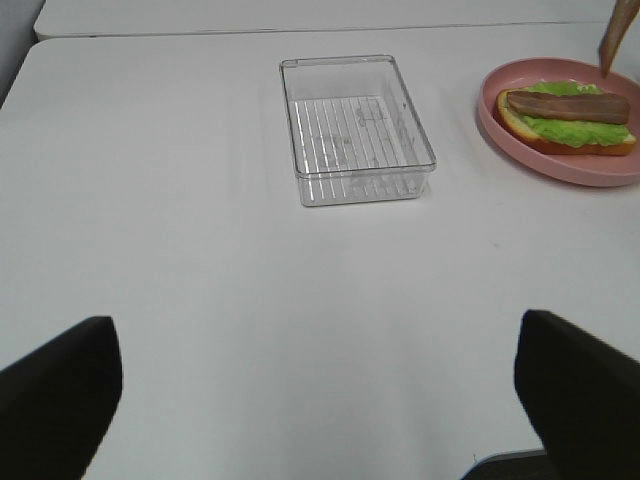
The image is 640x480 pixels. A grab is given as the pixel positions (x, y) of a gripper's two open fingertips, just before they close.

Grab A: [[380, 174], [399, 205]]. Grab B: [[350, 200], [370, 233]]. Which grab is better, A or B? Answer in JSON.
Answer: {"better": "A", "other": "finger_hits_object"}

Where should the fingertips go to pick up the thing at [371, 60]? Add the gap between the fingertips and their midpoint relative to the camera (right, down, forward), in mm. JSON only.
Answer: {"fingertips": [[381, 113], [419, 113]], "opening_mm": 42, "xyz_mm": [92, -117, 551]}

